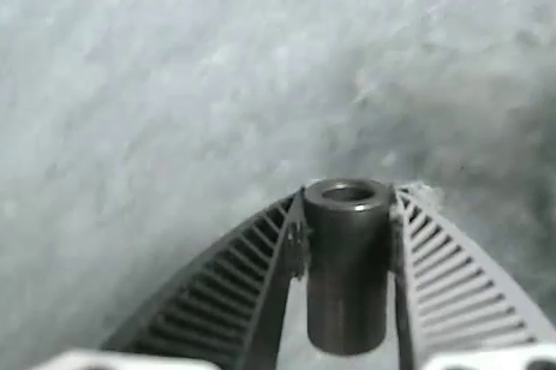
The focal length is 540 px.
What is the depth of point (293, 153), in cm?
21.8
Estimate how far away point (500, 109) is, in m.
0.213
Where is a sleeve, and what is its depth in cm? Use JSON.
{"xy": [346, 267], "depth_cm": 12.2}
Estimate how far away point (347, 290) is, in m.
0.123
